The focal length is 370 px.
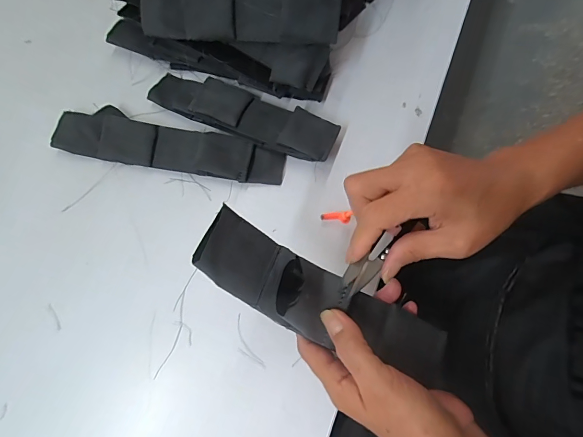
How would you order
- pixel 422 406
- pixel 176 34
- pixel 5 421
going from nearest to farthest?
pixel 422 406 → pixel 5 421 → pixel 176 34

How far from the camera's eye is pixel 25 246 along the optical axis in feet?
1.171

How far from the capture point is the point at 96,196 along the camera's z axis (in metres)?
0.371

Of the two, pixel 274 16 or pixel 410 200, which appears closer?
pixel 410 200

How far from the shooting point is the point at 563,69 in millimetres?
1301

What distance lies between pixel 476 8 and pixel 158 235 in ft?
4.285

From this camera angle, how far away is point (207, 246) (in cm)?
21.1

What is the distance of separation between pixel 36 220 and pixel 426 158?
0.364m

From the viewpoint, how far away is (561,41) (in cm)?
130.7

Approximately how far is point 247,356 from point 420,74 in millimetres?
350

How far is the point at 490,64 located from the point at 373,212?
1.304 metres

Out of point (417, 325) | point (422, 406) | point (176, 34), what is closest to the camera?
point (422, 406)

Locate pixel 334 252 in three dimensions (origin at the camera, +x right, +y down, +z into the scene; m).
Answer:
(0.041, 0.033, 0.356)

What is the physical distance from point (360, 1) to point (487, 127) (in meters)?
0.980

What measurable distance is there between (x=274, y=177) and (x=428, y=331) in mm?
201

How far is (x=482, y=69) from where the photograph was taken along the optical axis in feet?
4.072

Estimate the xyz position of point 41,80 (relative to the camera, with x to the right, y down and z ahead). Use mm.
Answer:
(-276, -153, 409)

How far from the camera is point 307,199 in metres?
0.370

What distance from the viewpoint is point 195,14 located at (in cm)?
35.1

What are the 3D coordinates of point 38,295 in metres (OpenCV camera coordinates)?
(-0.237, 0.072, 0.345)

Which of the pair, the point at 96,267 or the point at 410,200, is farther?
the point at 96,267

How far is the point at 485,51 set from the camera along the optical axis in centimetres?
124.6

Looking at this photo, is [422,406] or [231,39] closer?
[422,406]
